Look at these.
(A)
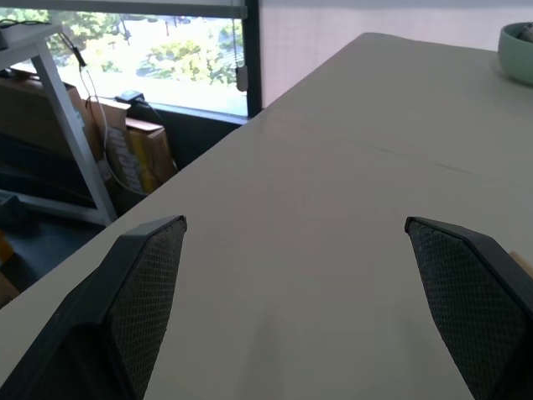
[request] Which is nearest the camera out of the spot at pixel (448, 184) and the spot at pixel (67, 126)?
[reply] Looks like the spot at pixel (448, 184).
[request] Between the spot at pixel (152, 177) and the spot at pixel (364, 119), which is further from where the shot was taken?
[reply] Probably the spot at pixel (152, 177).
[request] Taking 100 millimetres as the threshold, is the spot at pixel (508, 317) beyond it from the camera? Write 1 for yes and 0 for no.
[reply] 0
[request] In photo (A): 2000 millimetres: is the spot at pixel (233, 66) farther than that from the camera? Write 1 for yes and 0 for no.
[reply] 0
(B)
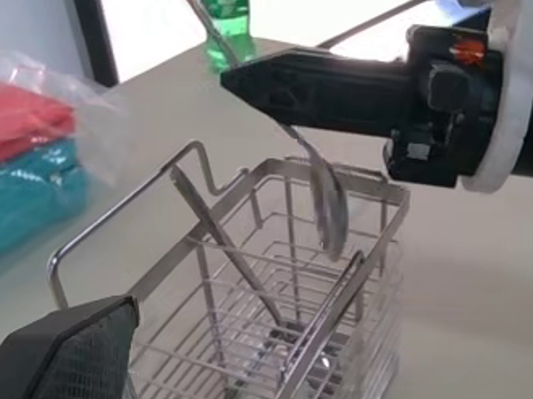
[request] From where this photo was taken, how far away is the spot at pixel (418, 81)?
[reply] About 246 millimetres from the camera.
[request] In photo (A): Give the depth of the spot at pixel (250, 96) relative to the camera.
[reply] Depth: 1098 millimetres.
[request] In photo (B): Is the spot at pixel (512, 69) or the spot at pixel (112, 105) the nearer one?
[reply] That would be the spot at pixel (512, 69).
